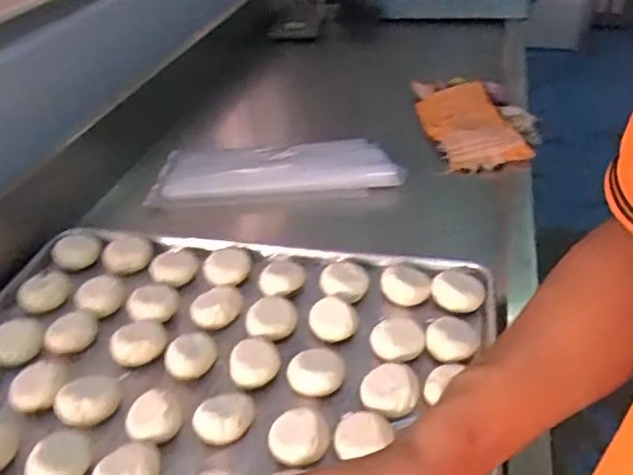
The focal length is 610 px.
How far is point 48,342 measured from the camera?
2.303 feet

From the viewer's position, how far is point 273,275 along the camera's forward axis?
75.9 centimetres

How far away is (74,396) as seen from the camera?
2.007 ft

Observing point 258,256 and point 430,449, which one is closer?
point 430,449

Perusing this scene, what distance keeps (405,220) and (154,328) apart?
0.45 meters

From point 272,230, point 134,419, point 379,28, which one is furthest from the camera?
point 379,28

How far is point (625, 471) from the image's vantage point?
30.3 cm

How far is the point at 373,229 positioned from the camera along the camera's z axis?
972 mm

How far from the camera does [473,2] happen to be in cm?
187.9

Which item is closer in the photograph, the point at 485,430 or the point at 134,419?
the point at 485,430

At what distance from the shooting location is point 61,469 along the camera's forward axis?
0.55 m

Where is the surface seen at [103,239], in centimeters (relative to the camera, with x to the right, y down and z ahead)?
(-30.3, 0.3, 86.4)

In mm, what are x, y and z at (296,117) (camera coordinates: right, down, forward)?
(-60, -355, 1796)

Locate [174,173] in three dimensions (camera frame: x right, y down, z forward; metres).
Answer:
(-0.240, -0.109, 1.025)

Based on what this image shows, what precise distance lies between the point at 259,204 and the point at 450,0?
48.61 inches

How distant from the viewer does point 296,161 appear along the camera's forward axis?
3.423ft

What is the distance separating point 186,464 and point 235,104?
121.9 centimetres

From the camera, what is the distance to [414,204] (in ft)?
3.21

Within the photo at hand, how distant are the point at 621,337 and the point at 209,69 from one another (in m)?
1.21

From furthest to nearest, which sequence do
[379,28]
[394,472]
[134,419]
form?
[379,28], [134,419], [394,472]

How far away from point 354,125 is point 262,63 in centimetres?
43.3

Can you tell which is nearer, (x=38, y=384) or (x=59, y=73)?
(x=38, y=384)

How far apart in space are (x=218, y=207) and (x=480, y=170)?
17.86 inches
